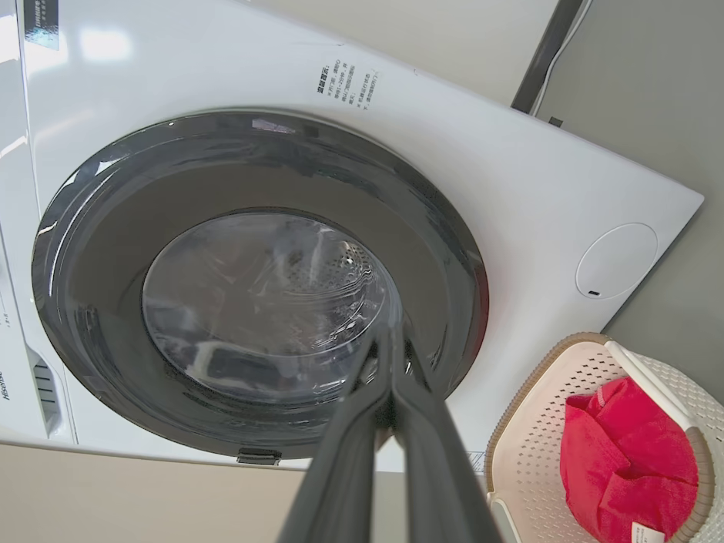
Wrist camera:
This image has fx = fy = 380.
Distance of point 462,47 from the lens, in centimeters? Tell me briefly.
From the lens, point 462,47 is about 68.2 centimeters away.

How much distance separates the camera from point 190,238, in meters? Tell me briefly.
Relative to the camera, point 190,238 sits at a depth of 0.390 meters.

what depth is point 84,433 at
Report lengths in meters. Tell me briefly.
The camera sees point 84,433 at a depth of 0.540 meters.

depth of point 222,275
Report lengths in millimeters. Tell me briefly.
The z-distance from the camera to point 222,275 is 435 millimeters.

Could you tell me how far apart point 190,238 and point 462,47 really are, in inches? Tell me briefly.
Straight-line distance, point 190,238 to point 462,47: 23.7 inches.

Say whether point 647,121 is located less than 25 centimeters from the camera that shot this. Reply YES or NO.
NO

